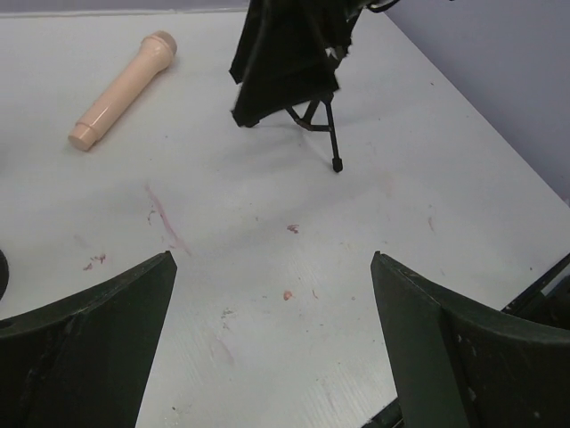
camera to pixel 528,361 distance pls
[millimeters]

53 millimeters

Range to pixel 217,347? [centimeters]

36 centimeters

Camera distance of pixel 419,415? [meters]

0.10 meters

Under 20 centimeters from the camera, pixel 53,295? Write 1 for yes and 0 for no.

0

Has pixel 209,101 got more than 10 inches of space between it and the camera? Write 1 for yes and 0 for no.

1

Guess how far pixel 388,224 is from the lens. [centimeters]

52 centimeters

